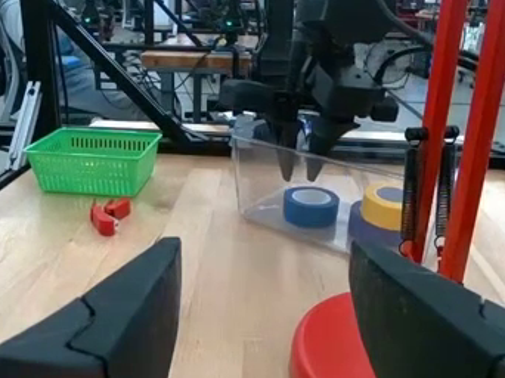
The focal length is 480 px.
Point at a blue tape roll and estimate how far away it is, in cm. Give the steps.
Pixel: (312, 204)
Edges: (282, 202), (336, 216)
Size in pixels = √((336 - 282)² + (216 - 202)²) = 56 px
Real size ≈ 5.7 cm
Depth = focal length · real size / size in pixels = 480 · 5.7 / 56 = 48.9 cm
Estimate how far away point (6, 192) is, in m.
0.602
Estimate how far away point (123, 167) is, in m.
0.577
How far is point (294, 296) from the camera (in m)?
0.406
